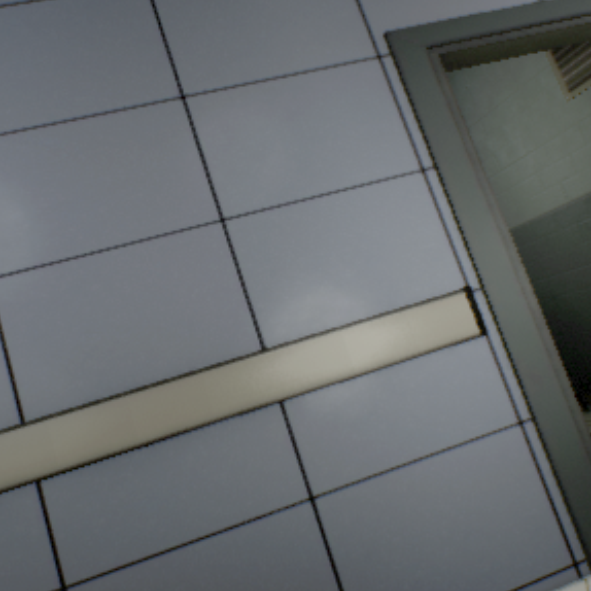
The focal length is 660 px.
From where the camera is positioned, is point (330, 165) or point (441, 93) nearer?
point (330, 165)

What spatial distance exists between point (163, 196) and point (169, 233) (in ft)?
0.45

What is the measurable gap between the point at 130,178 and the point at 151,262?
31 centimetres

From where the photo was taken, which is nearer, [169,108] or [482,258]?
[169,108]

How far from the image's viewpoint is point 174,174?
7.50 ft

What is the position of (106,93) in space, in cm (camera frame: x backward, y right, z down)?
(-226, -69, -73)

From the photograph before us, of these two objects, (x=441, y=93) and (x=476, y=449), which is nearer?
(x=476, y=449)

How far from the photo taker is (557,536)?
2.45 m

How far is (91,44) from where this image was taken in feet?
7.48

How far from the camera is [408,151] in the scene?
2.57m

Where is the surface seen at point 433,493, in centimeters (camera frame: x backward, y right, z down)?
(-235, 45, 66)

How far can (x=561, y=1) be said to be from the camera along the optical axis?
288 cm

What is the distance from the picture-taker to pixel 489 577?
235 cm

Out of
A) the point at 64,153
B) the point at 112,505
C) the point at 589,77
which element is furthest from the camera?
the point at 589,77

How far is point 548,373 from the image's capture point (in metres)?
2.52

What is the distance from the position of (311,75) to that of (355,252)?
0.71 m

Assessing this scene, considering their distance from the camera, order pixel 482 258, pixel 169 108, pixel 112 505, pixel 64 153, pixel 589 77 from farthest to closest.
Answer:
pixel 589 77, pixel 482 258, pixel 169 108, pixel 64 153, pixel 112 505

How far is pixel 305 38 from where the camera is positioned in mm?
2536

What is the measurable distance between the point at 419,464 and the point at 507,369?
49cm

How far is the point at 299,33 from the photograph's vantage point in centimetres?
253

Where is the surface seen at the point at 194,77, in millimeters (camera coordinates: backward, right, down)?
(-2373, -382, -815)

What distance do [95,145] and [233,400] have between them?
1.00m

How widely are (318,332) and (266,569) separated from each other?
30.6 inches
